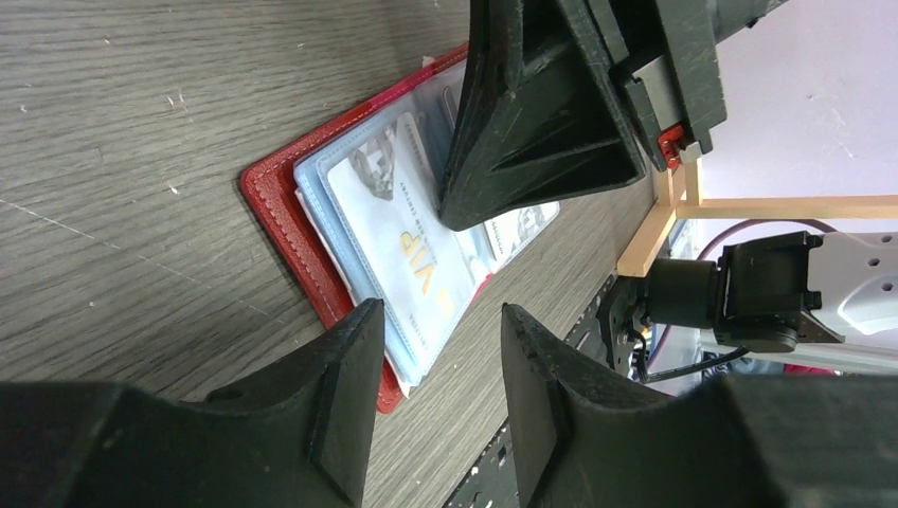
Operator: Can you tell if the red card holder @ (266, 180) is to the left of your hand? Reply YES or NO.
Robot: YES
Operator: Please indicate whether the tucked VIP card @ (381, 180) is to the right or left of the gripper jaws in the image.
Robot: left
